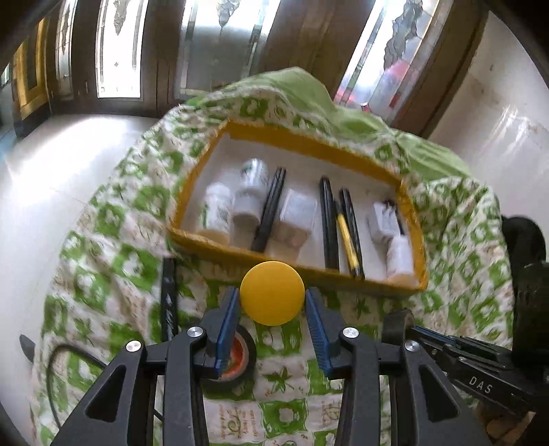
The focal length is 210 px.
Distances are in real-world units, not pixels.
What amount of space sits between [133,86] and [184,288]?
5.159ft

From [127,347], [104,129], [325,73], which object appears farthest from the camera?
[104,129]

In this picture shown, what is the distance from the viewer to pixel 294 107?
12.68 inches

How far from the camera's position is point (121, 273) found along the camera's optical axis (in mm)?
143

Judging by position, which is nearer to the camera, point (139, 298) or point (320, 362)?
point (320, 362)

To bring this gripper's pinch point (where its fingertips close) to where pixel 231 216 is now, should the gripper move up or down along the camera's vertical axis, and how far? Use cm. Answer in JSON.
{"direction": "up", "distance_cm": 5.4}

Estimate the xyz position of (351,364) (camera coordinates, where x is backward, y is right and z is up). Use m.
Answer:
(-0.063, 0.029, -0.047)

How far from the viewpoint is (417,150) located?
424 mm

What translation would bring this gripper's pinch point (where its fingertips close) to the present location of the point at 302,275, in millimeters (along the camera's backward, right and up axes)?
(-55, 28, 0)

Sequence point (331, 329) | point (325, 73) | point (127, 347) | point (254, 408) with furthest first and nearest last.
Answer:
point (325, 73), point (254, 408), point (331, 329), point (127, 347)

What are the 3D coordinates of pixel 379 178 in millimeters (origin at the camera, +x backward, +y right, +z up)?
(-298, 173, 94)

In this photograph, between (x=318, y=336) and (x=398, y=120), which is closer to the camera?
(x=318, y=336)

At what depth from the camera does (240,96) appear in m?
0.296

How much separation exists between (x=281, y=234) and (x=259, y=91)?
10.07 inches

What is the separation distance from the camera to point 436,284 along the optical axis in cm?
24.7

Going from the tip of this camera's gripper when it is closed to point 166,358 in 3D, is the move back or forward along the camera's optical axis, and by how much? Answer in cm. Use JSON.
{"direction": "back", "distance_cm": 6.7}

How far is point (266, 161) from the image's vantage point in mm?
281

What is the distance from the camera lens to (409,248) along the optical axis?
230 millimetres

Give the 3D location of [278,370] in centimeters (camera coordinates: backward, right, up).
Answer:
(-15.9, 0.6, -11.8)

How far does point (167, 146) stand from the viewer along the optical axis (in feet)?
0.825

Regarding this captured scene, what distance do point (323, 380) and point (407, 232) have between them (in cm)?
23.3

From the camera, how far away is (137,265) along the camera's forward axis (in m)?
0.157

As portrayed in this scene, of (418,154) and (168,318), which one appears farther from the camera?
(418,154)

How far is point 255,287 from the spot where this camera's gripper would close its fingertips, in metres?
0.017

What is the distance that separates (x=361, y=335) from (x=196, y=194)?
0.198 m

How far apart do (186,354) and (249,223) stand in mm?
154

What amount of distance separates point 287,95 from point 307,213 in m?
0.246
